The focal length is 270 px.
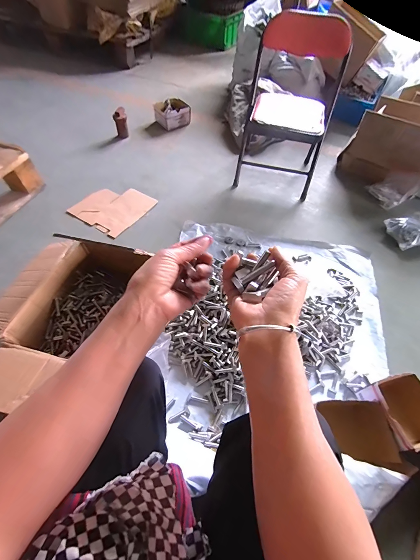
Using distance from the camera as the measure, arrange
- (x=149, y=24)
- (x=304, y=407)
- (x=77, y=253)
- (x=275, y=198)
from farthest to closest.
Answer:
(x=149, y=24)
(x=275, y=198)
(x=77, y=253)
(x=304, y=407)

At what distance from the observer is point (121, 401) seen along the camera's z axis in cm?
26.3

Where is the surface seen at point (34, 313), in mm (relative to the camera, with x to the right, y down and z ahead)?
(-438, 86, 683)

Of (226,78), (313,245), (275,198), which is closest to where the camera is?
(313,245)

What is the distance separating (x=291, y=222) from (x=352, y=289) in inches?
15.01

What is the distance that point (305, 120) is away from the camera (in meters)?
1.06

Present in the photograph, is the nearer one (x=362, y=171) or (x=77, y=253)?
(x=77, y=253)

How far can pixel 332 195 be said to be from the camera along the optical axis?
126.2 centimetres

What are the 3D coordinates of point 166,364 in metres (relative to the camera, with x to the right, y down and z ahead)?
(-0.115, 0.229, 0.723)

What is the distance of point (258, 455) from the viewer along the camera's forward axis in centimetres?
22.1

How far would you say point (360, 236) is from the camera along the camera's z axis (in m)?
1.09

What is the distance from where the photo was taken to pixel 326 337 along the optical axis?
762 millimetres

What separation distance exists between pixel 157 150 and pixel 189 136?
241 millimetres

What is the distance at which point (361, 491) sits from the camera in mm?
488

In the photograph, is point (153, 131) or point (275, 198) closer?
point (275, 198)

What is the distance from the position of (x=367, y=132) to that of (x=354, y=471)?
1294 millimetres

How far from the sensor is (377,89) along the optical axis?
1.53 meters

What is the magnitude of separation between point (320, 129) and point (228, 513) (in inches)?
45.50

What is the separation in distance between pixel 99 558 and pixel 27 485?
0.09m

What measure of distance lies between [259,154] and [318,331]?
1.02 metres

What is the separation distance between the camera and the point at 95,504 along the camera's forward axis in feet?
0.79

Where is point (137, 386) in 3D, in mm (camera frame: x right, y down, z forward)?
(-76, 112, 283)

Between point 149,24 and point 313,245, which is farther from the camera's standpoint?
point 149,24
